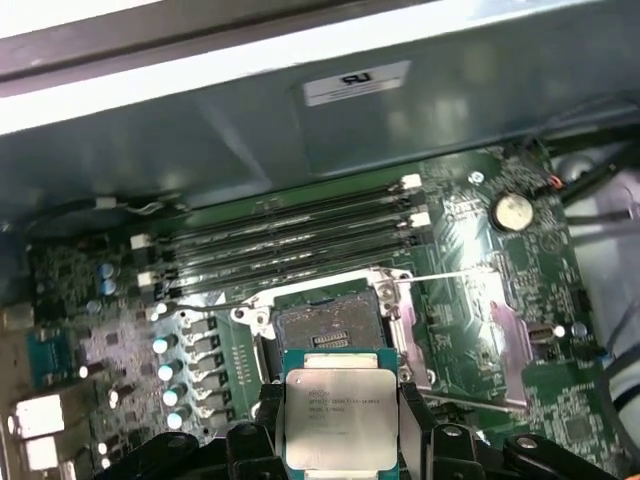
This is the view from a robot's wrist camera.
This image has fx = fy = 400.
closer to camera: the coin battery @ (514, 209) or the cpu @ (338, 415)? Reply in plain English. For the coin battery @ (514, 209) versus the cpu @ (338, 415), closer to the camera is the cpu.
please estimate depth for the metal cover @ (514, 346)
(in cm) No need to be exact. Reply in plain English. In camera coordinates, the metal cover @ (514, 346) has a depth of 21 centimeters.
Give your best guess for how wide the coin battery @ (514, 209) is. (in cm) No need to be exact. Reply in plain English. To grasp the coin battery @ (514, 209), the gripper must open about 2 centimeters.
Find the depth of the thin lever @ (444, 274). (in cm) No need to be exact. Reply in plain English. Looking through the camera, the thin lever @ (444, 274) is about 22 centimeters away.
